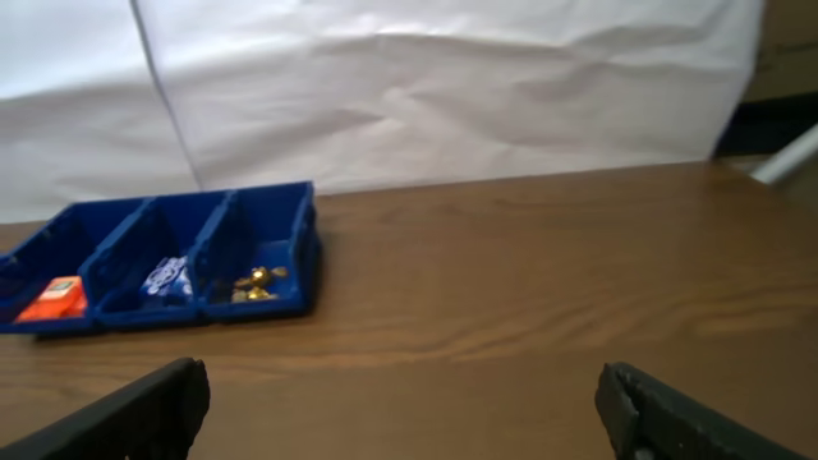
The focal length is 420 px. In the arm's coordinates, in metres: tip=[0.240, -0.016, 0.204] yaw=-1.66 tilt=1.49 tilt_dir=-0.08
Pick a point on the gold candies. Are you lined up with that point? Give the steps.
Gold candies: pixel (257, 284)
Where the gripper would land if lowered vertically: below the image
Offset right in the image ≈ -0.185 m
Offset up in the image ≈ 0.283 m
Image right, in the arm's axes = (cos(yaw), sin(yaw)) = (cos(-1.66), sin(-1.66)) = (-0.089, -0.996)
Image up, in the arm's axes = (-sin(yaw), cos(yaw)) = (0.996, -0.089)
Move = offset right * image right + offset up * image up = -0.185 * (-0.089, -0.996) + 0.283 * (0.996, -0.089) = (0.298, 0.159) m
New position = tip + move = (0.240, -0.016) + (0.298, 0.159) = (0.538, 0.143) m
Distance to move = sqrt(0.298^2 + 0.159^2) = 0.338 m
Lined up (within 0.02 m)? 0.338 >= 0.02, so no
